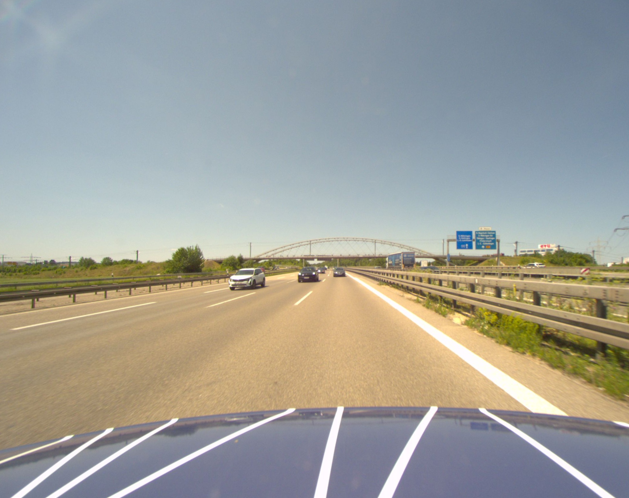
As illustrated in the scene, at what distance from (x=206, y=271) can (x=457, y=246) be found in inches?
2542

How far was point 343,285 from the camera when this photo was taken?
76.1 feet

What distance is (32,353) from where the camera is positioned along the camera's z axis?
6466mm

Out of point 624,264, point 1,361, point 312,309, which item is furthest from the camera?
point 624,264

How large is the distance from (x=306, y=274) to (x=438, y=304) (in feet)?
61.9

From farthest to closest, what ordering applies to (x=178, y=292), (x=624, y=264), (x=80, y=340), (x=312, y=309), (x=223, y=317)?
(x=624, y=264), (x=178, y=292), (x=312, y=309), (x=223, y=317), (x=80, y=340)

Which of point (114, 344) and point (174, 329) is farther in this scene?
point (174, 329)

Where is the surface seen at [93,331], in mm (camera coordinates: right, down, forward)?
(-6315, 2420, 8504)

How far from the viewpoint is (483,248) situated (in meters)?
64.6

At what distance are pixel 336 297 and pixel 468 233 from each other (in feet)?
209

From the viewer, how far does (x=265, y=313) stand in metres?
10.4

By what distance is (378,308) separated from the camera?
34.3 ft

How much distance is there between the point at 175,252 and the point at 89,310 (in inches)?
2223

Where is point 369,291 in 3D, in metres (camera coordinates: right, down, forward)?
(3.66, 2.74, 17.58)

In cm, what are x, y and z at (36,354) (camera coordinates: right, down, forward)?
(-592, 228, 642)

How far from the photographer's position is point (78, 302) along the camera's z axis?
57.1ft

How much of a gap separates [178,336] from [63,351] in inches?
85.5

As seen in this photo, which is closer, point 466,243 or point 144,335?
point 144,335

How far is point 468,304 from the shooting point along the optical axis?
6.98 metres

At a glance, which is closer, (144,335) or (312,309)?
(144,335)

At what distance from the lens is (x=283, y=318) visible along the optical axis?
359 inches

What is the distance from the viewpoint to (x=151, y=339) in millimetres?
7203

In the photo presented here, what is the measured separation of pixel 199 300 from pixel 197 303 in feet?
4.91
